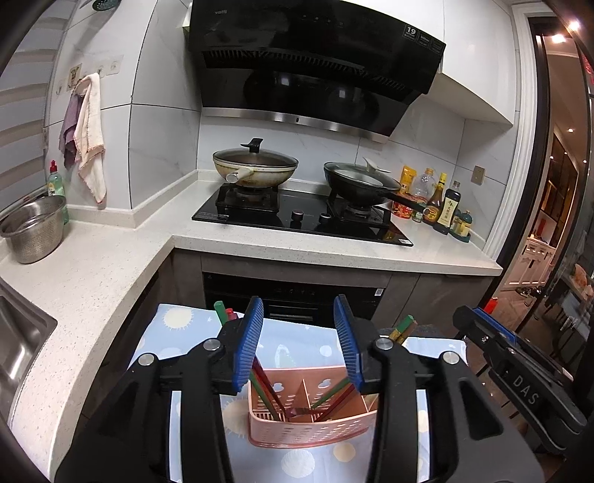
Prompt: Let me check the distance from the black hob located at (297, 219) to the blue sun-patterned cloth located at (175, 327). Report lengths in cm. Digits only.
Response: 49.4

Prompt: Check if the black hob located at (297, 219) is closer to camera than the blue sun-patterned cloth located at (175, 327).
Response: No.

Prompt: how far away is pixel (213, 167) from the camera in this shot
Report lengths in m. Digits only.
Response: 1.045

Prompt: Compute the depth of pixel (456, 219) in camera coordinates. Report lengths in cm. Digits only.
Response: 95.6

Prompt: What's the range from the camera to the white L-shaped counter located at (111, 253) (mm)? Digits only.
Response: 424

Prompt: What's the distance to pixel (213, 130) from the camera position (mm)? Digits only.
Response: 958

